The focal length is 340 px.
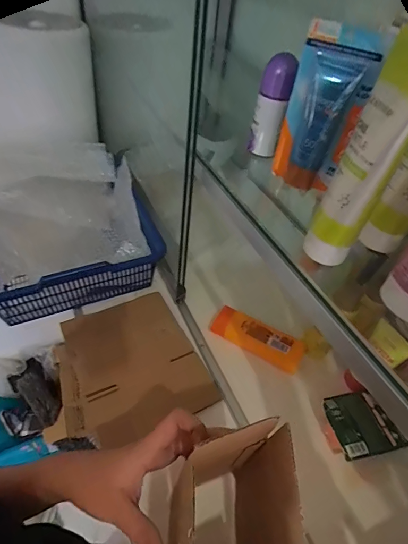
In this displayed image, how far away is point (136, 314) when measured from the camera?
508 millimetres

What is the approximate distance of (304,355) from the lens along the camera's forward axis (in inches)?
19.52

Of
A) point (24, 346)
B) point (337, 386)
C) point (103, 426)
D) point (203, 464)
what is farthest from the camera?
point (24, 346)

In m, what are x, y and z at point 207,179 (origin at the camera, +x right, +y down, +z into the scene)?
(0.008, -0.178, 0.647)

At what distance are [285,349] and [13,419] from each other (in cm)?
111.3

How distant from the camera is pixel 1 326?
121.5 cm

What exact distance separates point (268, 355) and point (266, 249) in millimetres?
211

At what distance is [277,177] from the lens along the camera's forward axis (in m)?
0.39

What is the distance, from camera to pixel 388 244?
11.94 inches

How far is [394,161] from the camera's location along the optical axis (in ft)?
0.72

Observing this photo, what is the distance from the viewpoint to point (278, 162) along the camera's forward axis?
0.38 metres

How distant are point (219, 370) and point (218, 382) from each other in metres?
0.02

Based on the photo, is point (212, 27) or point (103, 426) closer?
point (103, 426)

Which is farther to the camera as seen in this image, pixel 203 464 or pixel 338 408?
pixel 338 408

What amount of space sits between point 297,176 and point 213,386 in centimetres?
29.3

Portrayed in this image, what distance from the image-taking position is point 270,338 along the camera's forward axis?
0.50 m

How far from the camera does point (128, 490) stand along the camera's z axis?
0.917 feet

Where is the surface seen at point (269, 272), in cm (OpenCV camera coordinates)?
(11.8, 0.0, 60.6)

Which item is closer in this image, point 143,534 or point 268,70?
point 143,534

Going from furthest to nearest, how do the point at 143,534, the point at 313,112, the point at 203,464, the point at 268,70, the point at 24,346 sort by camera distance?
the point at 24,346 → the point at 268,70 → the point at 313,112 → the point at 203,464 → the point at 143,534

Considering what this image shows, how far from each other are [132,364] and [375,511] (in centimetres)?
33.5

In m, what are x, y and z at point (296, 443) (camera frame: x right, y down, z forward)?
(0.116, 0.216, 0.423)
